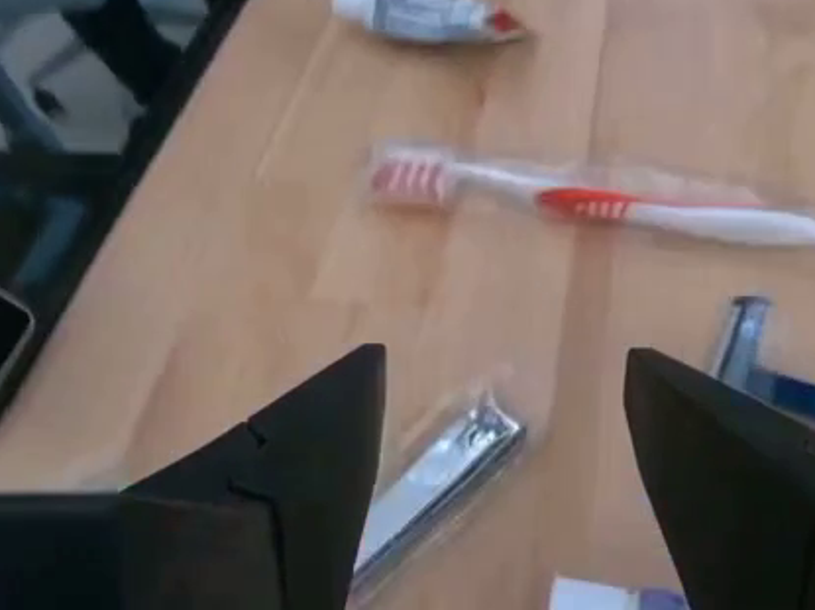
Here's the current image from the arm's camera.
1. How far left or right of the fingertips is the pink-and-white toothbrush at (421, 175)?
left: 25 mm
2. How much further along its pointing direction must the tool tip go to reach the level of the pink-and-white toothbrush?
approx. 148 mm
